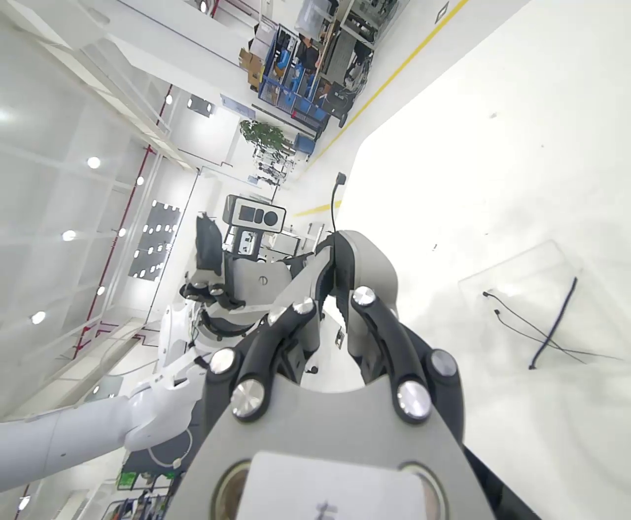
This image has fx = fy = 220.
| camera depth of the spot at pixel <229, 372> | 2.7 in |
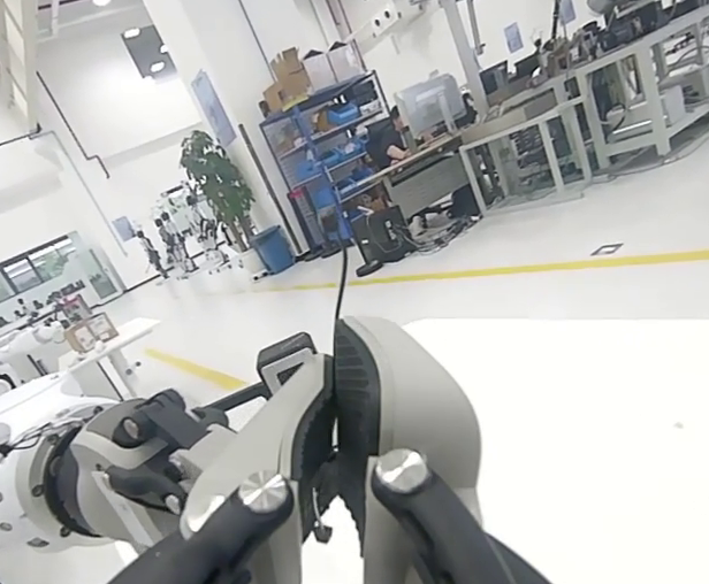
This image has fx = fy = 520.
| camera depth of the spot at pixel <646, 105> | 136.9 in |
